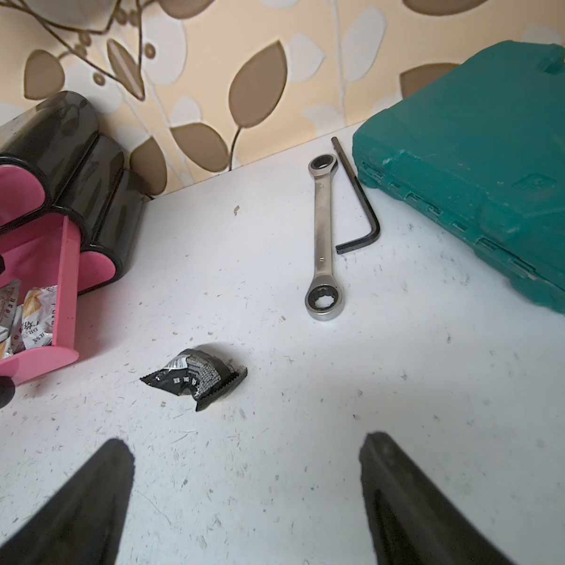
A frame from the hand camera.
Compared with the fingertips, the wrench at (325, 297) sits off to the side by 76 mm to the right.
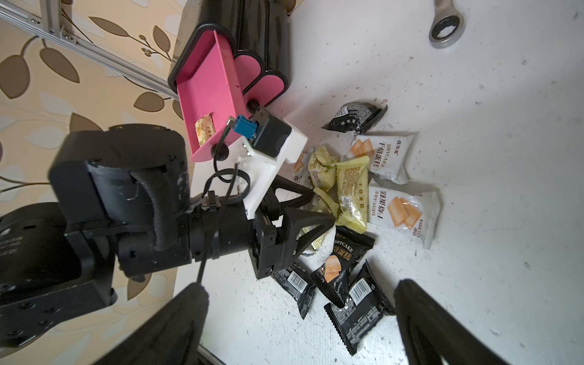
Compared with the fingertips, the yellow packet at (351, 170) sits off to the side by 67 mm to the right.
